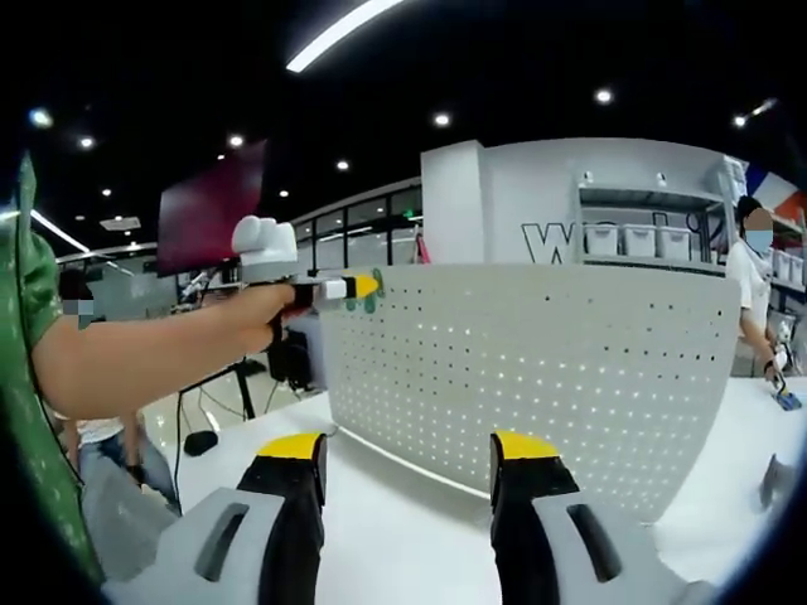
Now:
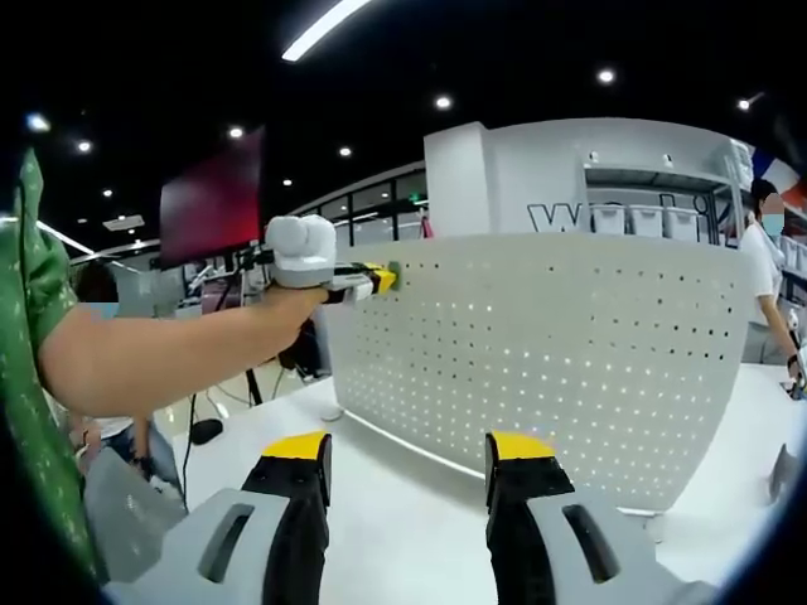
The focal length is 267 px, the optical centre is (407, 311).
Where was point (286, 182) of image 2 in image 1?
[283, 193]
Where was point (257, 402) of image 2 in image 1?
[251, 416]
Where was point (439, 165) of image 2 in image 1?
[435, 182]
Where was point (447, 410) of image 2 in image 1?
[441, 429]
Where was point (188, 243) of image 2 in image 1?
[185, 250]
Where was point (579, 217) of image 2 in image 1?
[572, 236]
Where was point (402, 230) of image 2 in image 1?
[396, 245]
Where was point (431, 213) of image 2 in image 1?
[426, 230]
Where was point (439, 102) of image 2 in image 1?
[438, 119]
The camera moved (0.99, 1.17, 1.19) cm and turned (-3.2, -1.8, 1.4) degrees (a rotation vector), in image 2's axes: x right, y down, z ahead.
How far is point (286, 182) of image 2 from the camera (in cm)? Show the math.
Match in image 1: (283, 193)
Lens distortion: too large to triangulate
Estimated depth ~ 410.5 cm
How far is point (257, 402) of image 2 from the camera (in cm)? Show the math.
Match in image 1: (251, 416)
Lens distortion: too large to triangulate
Estimated depth ~ 89.1 cm
